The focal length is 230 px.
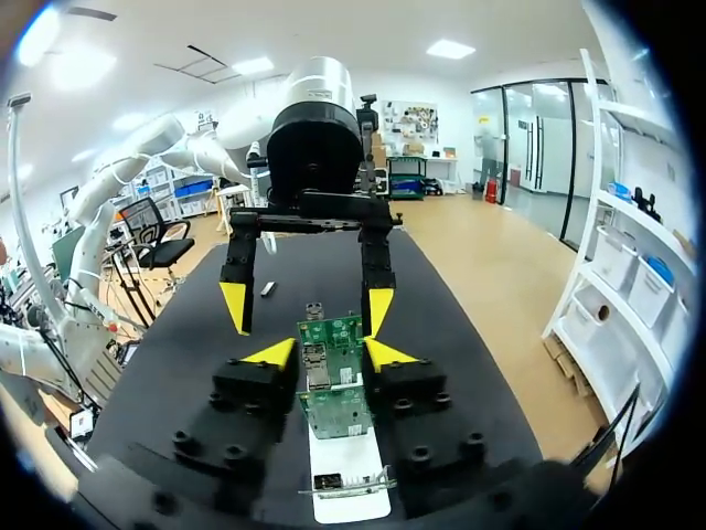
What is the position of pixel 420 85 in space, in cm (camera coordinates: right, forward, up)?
(149.4, 322.0, 317.3)

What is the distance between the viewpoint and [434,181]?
3870 millimetres

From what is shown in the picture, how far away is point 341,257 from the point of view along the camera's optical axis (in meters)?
0.621

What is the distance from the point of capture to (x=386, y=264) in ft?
0.574

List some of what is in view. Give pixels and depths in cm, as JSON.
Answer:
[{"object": "module", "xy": [267, 287], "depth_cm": 50.8}]

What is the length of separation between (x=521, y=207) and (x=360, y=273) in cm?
413.8

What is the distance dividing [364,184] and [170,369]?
245.5cm

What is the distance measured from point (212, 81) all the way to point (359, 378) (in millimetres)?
4844

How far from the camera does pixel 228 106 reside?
3.288 m

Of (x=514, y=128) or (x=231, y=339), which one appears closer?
(x=231, y=339)

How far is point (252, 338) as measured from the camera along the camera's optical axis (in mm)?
385

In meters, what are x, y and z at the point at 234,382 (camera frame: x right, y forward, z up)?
(-0.037, 0.068, -0.044)

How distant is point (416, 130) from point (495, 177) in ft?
5.693

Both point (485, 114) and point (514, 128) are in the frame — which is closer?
point (514, 128)

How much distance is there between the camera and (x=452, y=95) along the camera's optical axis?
3261 mm

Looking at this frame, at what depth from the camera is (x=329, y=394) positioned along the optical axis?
0.150 meters

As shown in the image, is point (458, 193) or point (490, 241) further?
point (458, 193)

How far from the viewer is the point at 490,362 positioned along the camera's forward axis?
0.283m
